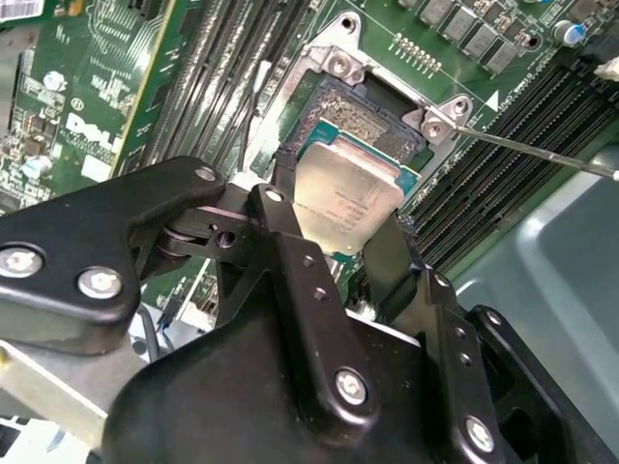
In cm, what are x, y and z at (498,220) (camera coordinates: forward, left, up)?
(18.1, -9.1, 0.4)

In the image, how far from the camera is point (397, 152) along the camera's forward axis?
166 millimetres

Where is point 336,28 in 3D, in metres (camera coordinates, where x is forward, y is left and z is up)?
(0.142, -0.011, 0.075)

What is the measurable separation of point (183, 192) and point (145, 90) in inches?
2.28

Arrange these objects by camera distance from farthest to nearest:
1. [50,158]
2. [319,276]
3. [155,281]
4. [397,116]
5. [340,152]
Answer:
[155,281], [50,158], [397,116], [340,152], [319,276]

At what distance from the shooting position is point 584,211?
16.2cm

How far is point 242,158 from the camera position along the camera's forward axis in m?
0.17

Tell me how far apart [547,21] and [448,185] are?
0.07m

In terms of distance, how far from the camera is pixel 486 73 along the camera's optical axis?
0.15 meters

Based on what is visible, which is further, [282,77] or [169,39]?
[282,77]

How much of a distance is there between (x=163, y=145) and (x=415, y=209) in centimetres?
11.9

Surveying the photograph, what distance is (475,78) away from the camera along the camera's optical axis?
0.492 ft

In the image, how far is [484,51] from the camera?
0.14 m

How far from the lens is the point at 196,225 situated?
10.1cm

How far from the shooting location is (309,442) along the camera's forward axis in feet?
0.19

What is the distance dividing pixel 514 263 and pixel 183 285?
176 millimetres

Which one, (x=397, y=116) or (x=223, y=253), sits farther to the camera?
(x=397, y=116)

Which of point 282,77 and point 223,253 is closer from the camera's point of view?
point 223,253

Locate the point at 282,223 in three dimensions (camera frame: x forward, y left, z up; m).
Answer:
(0.100, 0.006, 0.002)

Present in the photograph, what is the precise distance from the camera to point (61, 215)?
0.07 meters

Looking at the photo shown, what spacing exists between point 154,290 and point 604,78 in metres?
0.23

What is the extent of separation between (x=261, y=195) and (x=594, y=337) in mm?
123

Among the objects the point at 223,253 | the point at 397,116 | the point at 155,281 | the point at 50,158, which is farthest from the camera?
the point at 155,281
